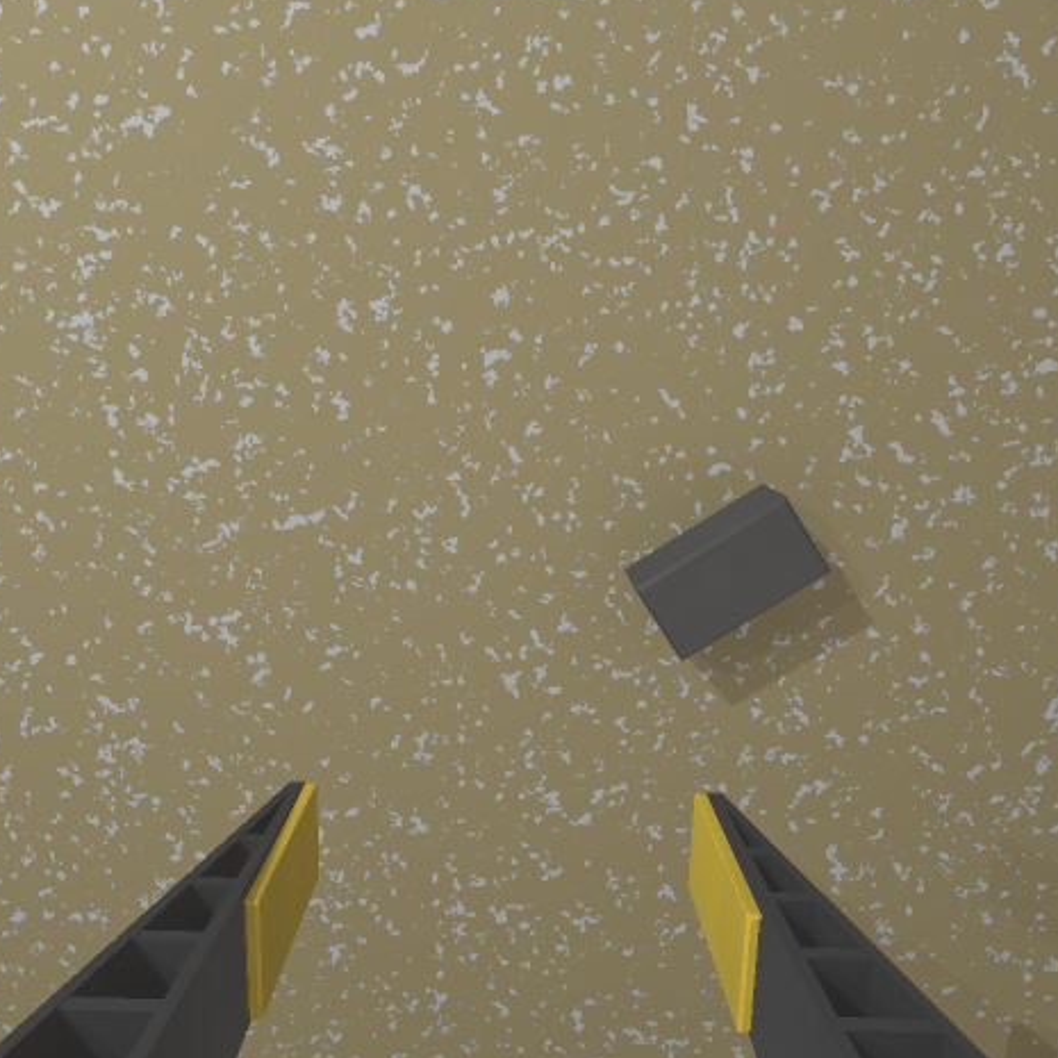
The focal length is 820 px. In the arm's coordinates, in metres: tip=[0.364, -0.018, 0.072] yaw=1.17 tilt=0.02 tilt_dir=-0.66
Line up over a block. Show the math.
Block: at (726, 569)
Spot straight below the gripper: (512, 600)
Gap right in the picture ≈ 0.064 m
Gap up in the picture ≈ 0.019 m
Picture right, in the arm's axes = (cos(yaw), sin(yaw)) = (cos(1.17), sin(1.17)) = (0.390, 0.921)
Picture up, in the arm's axes = (-sin(yaw), cos(yaw)) = (-0.921, 0.390)
Move = gap right × picture right + gap up × picture up = 0.064 × (0.390, 0.921) + 0.019 × (-0.921, 0.390) = (0.007, 0.066) m
Goal = tip + move = (0.364, -0.018) + (0.007, 0.066) = (0.371, 0.048) m
Distance to move = √(0.007² + 0.066²) = 0.066 m
Lined up already (within 0.02 m)? 0.066 ≥ 0.02, so no
